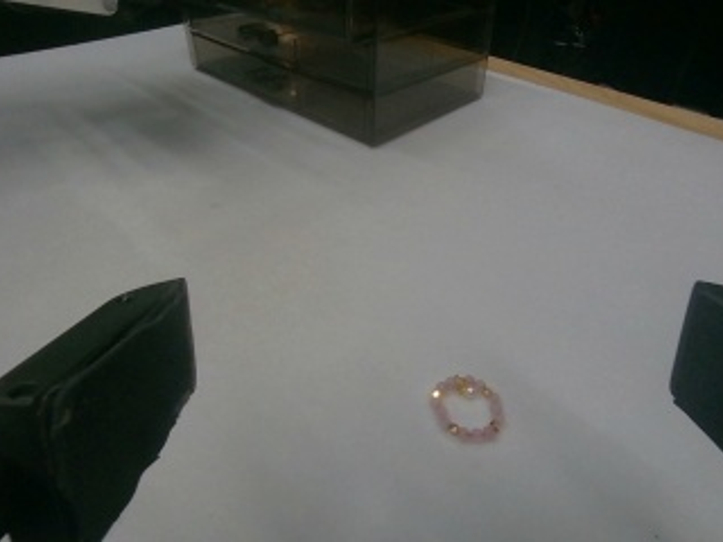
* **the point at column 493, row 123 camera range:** 366 mm.
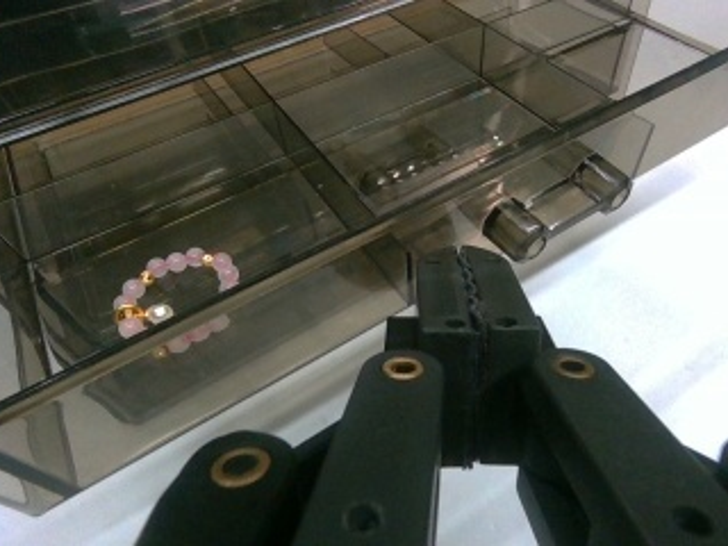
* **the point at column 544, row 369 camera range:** 71 mm.
